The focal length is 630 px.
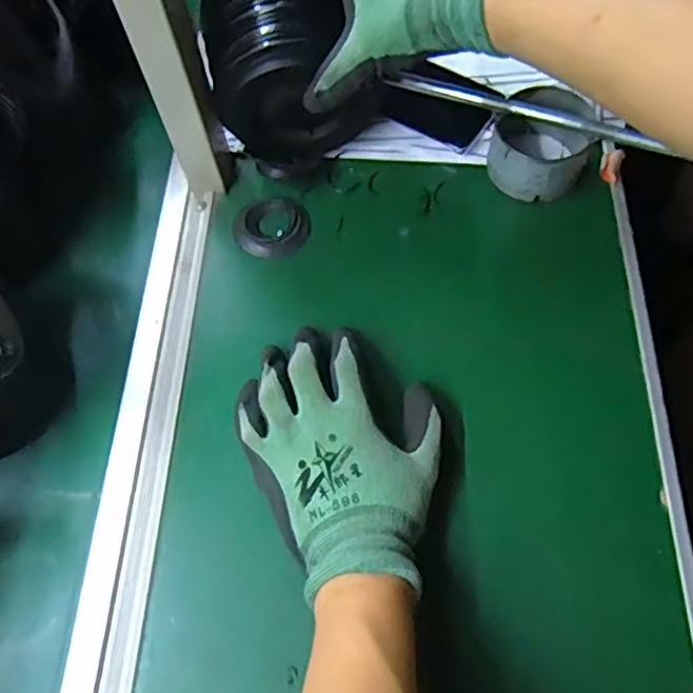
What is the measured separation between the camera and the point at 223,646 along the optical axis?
383mm

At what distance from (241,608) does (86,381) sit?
208 millimetres

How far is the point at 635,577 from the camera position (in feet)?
1.267

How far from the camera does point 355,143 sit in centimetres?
54.6

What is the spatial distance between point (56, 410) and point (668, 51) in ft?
1.411

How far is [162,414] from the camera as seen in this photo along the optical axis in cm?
44.5

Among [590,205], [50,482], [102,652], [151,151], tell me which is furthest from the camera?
[151,151]

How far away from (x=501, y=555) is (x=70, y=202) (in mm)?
413

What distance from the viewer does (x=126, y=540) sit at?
408 millimetres

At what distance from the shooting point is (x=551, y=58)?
32.0cm

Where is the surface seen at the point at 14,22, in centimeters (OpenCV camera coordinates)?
(-24.3, -23.7, 46.5)

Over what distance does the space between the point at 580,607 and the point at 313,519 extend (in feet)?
0.557

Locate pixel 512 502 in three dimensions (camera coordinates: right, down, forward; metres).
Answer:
(0.107, 0.101, 0.410)

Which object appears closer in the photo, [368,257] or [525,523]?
[525,523]

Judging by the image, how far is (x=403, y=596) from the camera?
0.333m

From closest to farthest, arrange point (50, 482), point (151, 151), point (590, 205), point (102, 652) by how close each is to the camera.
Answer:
point (102, 652), point (50, 482), point (590, 205), point (151, 151)

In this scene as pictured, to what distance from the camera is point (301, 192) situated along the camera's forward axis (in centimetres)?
52.7

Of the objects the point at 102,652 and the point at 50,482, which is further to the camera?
the point at 50,482

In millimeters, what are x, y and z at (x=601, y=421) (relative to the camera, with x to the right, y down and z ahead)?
(174, 51, 431)

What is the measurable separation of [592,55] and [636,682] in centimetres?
33.8

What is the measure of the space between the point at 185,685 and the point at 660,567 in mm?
294

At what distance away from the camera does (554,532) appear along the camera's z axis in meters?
0.401
